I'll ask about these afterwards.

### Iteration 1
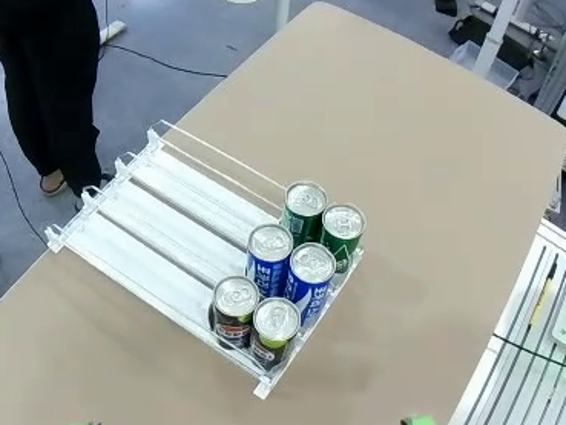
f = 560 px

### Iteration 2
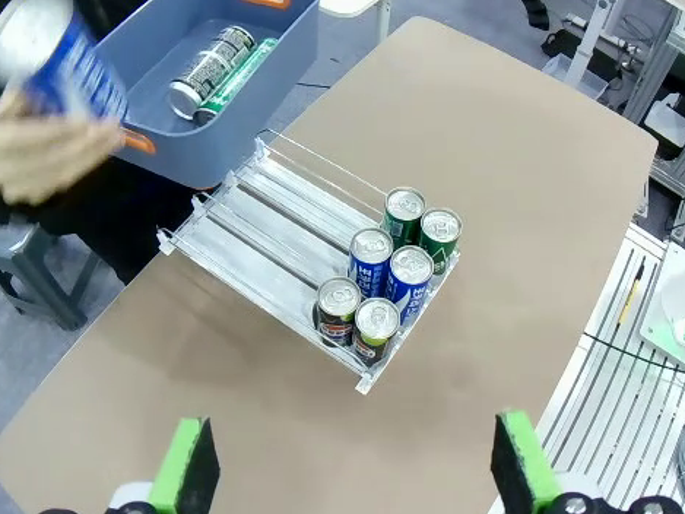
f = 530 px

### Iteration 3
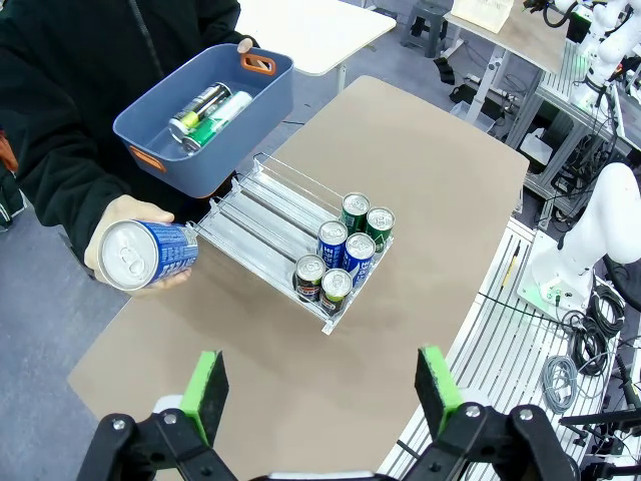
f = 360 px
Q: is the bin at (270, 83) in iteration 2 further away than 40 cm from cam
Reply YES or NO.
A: YES
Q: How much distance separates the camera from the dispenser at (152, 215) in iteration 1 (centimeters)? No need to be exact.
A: 79 cm
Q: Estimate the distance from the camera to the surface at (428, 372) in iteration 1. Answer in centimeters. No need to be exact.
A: 70 cm
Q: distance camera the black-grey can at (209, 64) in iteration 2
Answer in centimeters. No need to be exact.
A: 53 cm
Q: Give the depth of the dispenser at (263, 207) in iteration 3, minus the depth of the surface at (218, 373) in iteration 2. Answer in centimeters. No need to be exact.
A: 12 cm
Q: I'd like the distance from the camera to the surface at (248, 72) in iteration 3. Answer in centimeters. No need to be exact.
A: 61 cm
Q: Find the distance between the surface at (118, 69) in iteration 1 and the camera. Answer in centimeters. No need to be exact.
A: 224 cm
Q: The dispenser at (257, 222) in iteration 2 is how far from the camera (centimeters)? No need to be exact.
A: 80 cm
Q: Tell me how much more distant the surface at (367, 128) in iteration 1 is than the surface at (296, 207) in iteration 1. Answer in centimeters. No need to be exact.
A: 27 cm
